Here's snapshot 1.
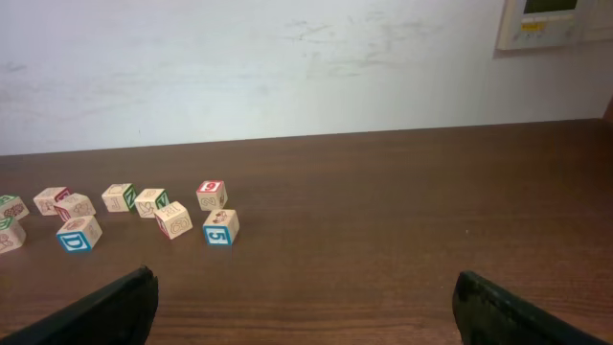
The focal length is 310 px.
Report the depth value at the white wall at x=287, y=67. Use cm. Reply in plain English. Roughly 57.0 centimetres.
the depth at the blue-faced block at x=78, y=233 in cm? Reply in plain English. Roughly 36.3 centimetres from the viewpoint.
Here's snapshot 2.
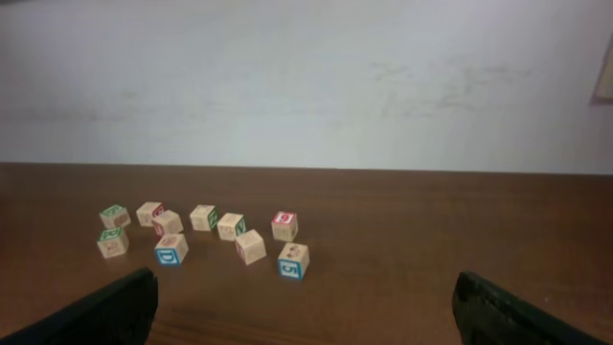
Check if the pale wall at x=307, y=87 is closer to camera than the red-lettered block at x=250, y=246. No.
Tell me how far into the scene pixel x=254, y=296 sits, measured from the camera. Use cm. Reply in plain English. About 37.3 centimetres from the camera.
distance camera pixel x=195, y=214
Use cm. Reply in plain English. 49.0 centimetres or so.
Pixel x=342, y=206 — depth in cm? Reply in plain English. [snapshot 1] Around 41.6 centimetres.
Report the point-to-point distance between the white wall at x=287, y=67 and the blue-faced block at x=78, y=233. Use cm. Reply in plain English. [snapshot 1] Straight line: 40.9 centimetres.
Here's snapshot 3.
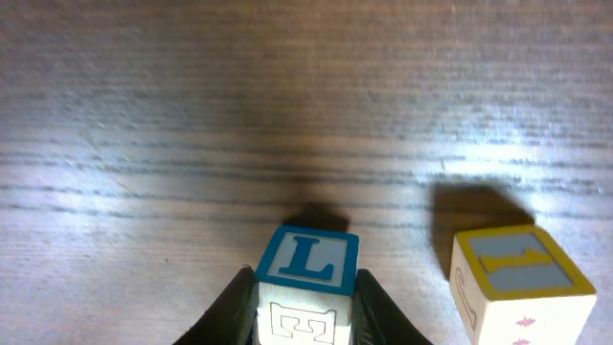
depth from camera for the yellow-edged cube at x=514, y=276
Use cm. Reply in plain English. 9.7 centimetres or so.
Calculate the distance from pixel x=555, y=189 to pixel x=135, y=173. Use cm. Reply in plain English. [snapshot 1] They're about 64.7 centimetres apart.
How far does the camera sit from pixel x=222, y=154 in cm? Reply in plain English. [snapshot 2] Roughly 70.4 centimetres from the viewpoint.
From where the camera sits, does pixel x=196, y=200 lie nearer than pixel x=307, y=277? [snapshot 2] No.
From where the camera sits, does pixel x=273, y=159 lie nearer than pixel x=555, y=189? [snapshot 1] No.
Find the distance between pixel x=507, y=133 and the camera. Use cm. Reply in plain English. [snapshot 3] It's roughly 9.5 centimetres from the lens.
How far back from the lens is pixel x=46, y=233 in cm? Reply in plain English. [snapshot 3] Depth: 12.8 centimetres.
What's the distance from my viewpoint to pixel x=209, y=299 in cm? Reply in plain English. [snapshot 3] 14.6 centimetres from the camera.
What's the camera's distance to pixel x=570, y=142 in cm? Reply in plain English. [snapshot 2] That's 54.2 centimetres.
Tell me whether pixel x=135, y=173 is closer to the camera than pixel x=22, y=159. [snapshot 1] Yes.
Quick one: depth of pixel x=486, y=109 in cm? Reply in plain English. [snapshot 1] The depth is 60.3 centimetres.
